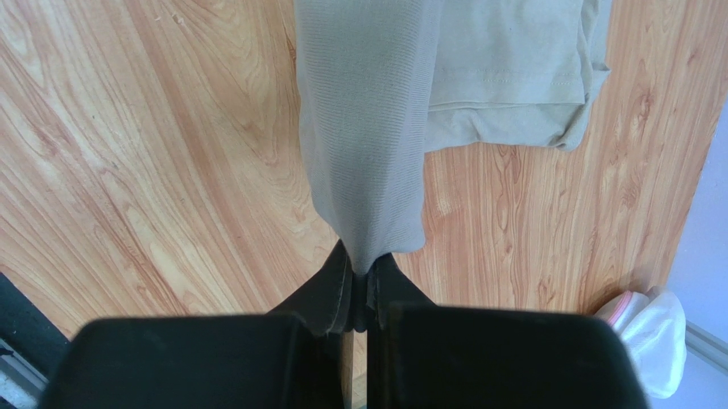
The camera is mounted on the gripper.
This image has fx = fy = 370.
> What depth does the camera see the spot at pixel 213,268 at?
(A) 56.5 cm
(B) 26.2 cm
(C) 121.8 cm
(B)
> From this vantage point, how far off is the spot at pixel 613,74?
(A) 34.7 cm
(B) 189.0 cm
(C) 107.5 cm
(D) 61.1 cm
(A)
> quick check: the spot at pixel 99,98 or the spot at pixel 690,186 closer to cam?
(A) the spot at pixel 99,98
(B) the spot at pixel 690,186
(A)
> Is the spot at pixel 217,201 set back farther from the camera than the spot at pixel 635,217?
(A) Yes
(B) No
(B)
> Please give distance of the spot at pixel 213,268 from the spot at pixel 710,326.
(A) 39.0 cm
(B) 74.1 cm
(B)
